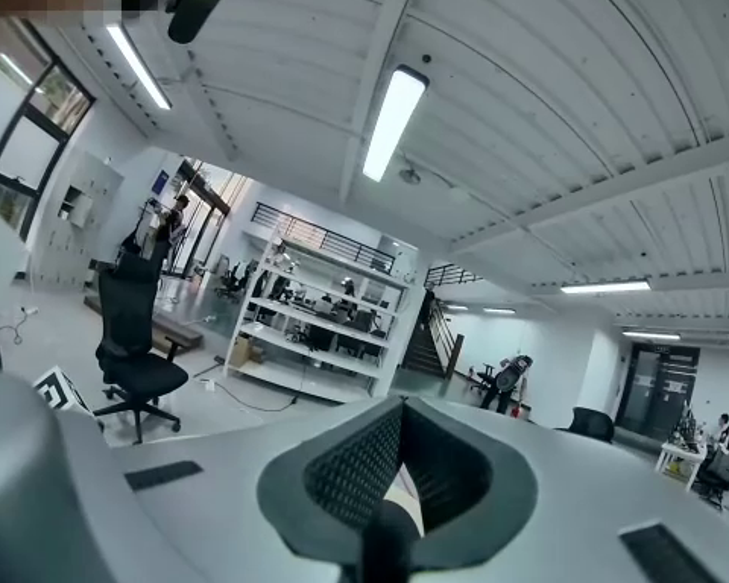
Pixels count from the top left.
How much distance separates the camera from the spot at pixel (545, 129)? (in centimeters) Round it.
112 centimeters
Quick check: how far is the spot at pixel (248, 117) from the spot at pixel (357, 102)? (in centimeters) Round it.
172 centimeters
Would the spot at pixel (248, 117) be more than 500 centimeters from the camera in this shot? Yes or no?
no
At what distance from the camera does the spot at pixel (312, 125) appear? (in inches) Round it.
84 inches
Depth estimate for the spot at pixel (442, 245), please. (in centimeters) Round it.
367 centimeters
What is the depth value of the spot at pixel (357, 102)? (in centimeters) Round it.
143 centimeters
